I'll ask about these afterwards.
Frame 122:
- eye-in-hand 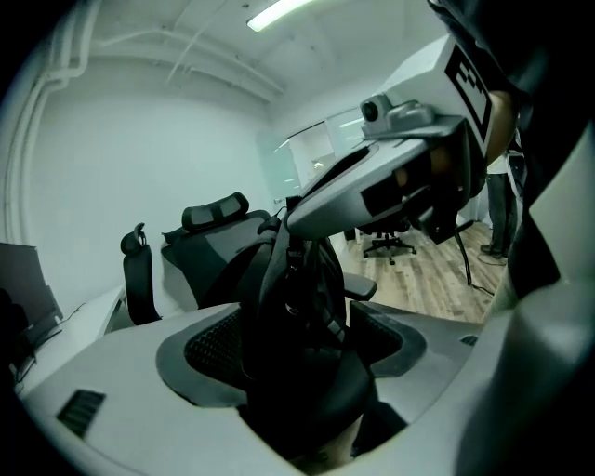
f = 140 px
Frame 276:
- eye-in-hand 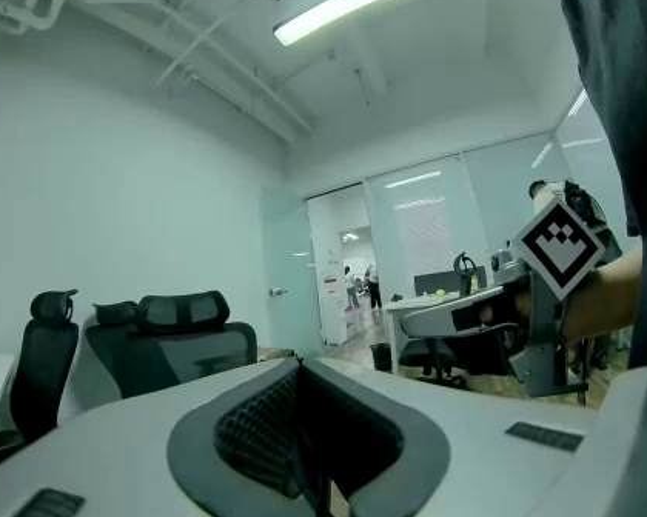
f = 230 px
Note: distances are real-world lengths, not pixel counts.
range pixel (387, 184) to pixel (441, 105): 1.4 m
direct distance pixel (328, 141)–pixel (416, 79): 1.7 m
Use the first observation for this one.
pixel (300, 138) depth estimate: 3.0 m
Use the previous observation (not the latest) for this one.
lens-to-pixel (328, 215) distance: 0.1 m
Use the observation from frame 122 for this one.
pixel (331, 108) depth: 2.2 m
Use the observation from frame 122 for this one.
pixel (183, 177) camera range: 1.3 m
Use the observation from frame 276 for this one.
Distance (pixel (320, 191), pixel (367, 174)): 0.8 m
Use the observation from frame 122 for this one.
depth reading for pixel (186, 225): 0.6 m
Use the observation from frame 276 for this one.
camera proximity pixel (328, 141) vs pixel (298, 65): Pixel (298, 65)
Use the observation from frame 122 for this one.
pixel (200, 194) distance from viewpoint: 1.5 m
